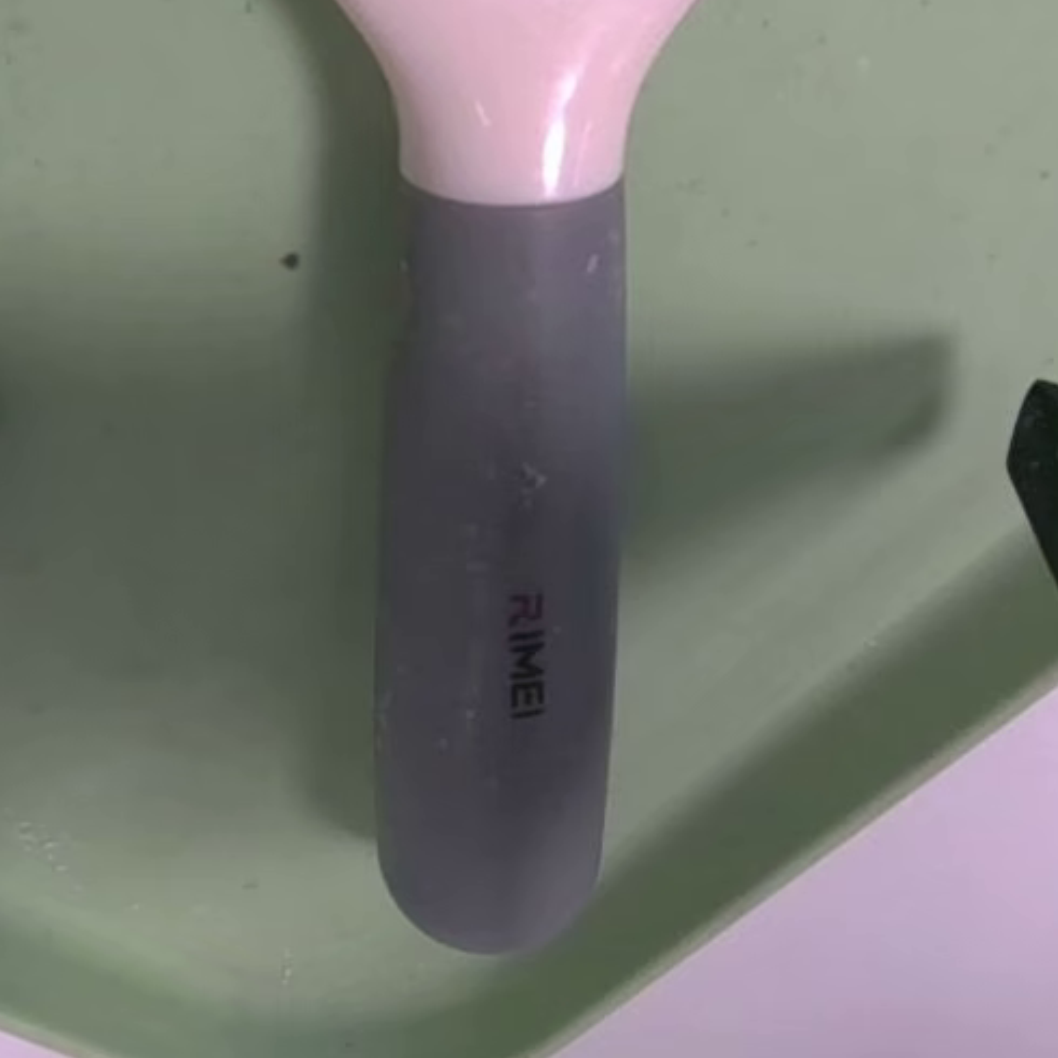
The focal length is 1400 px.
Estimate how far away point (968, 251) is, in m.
0.12
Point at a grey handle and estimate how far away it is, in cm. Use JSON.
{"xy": [508, 383], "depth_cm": 10.5}
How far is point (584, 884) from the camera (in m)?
0.14
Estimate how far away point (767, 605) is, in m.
0.14
